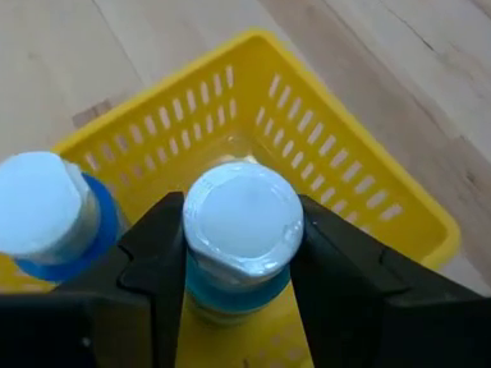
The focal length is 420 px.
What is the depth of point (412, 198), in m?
0.145
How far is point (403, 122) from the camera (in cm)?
22.1
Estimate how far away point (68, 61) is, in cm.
24.3
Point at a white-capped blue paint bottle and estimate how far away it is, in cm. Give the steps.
Pixel: (241, 228)
Edges: (187, 242), (302, 236)
Apparent span = √((302 − 187)² + (242 − 236)²) = 115 px
Physical span ≈ 2.4 cm
Distance = focal length × physical span ÷ apparent span = 420 × 2.4 ÷ 115 = 8.8 cm
